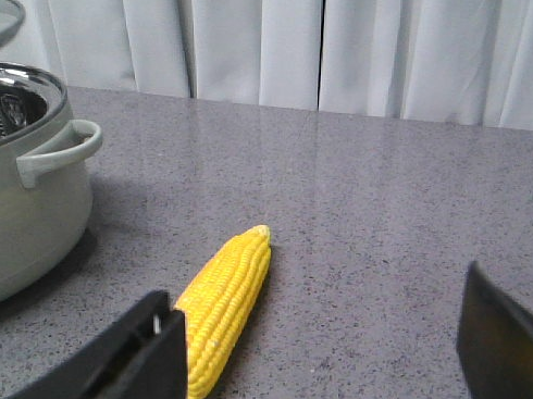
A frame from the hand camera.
If the pot seen at <27, 194> were shoved to the right across the picture, would it head toward the edge or the middle?

The middle

Where would the pot seen at <27, 194> land, top or bottom, once the image is given a quarter-turn clockwise?

Top

